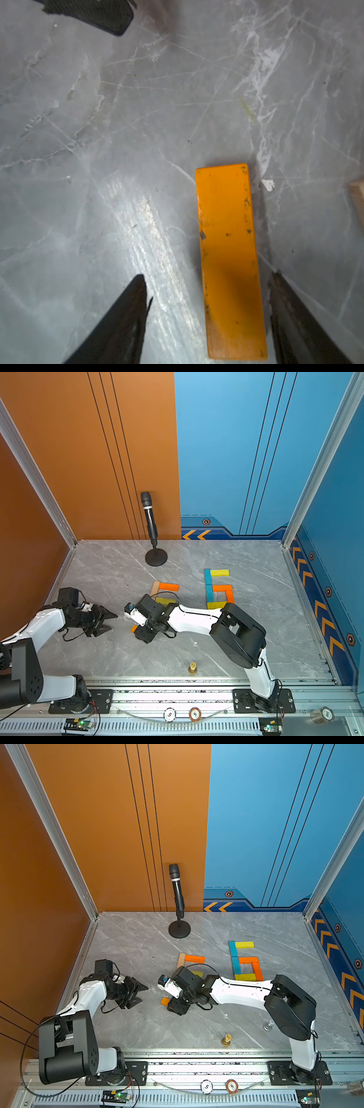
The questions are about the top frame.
Prompt: Compute the displacement from the fingertips to the lone orange block at (x=226, y=240) in the end-effector frame. Use a full sentence.
Response: Head 8 millimeters to the right, 3 millimeters up and 22 millimeters forward.

